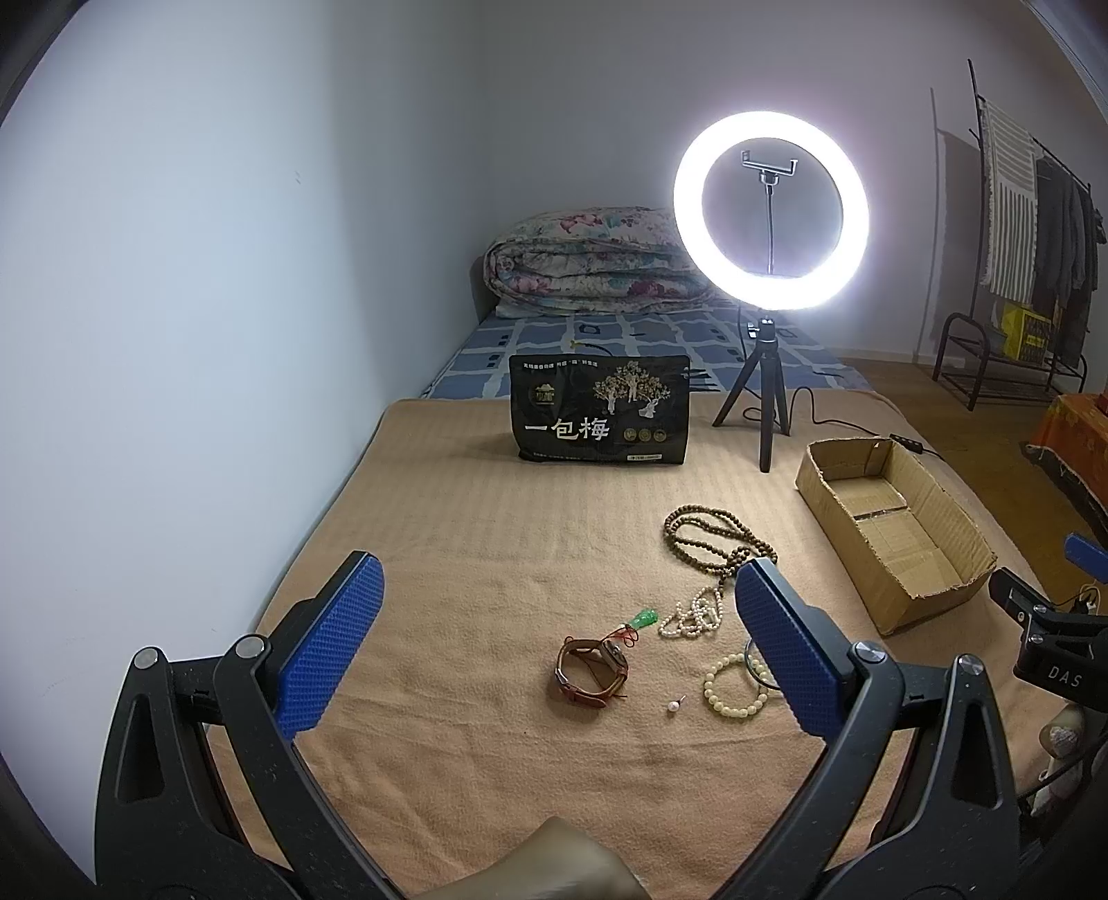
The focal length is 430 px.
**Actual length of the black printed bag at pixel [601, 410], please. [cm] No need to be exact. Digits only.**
24

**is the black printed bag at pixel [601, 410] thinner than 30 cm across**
Yes

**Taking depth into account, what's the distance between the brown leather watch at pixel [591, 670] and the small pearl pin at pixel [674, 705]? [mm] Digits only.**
77

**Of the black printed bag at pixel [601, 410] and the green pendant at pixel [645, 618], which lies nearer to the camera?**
green pendant

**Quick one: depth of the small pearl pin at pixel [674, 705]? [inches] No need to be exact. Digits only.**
11

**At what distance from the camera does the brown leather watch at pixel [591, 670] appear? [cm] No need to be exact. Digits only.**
32

